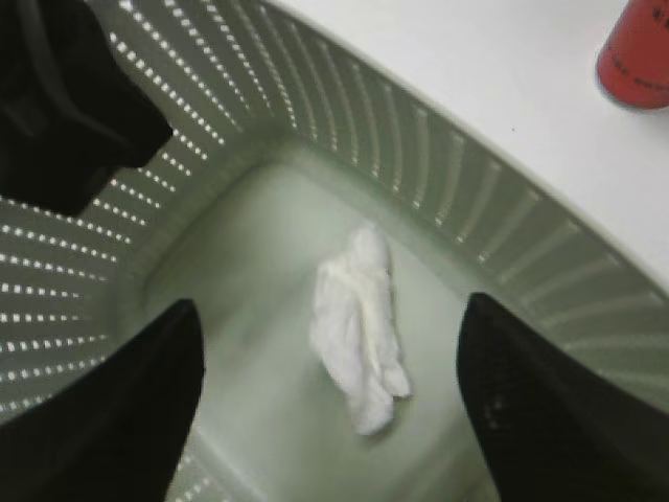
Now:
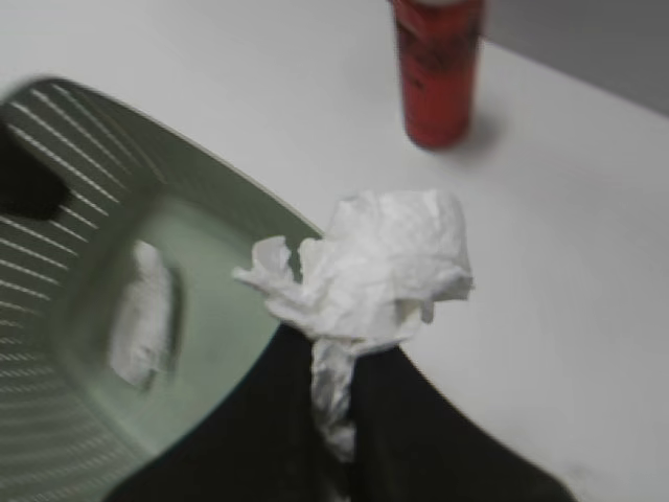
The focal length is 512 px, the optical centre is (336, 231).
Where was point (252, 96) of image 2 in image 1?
[420, 59]
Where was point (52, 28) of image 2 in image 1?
out of view
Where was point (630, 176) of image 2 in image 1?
out of view
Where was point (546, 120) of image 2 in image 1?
out of view
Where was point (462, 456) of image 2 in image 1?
on the gripper
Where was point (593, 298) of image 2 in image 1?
out of view
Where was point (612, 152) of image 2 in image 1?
out of view
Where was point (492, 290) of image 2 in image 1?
out of view
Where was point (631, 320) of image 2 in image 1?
out of view
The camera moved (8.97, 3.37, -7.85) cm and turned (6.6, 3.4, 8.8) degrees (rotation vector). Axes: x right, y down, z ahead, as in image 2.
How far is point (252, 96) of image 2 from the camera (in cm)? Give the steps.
In image 1: (420, 59)
Lens distortion: small
With the camera's turn undone = (420, 59) rotated by (-6.6, -3.4, -8.8) degrees = (365, 115)
Disparity in x = 365 - 252 = 113 px
Pixels from centre = 365 - 336 = 29 px
Depth = (focal length × move right - pixels from centre × move ahead) / disparity = (512 × 8.97 - 29 × (-7.85)) / 113 = (4592.64 - (-227.65)) / 113 = 4820.29 / 113 = 42.7 cm
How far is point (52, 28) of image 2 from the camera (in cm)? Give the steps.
In image 1: out of view, so can't triangulate
Estimated depth ≈ 50.0 cm
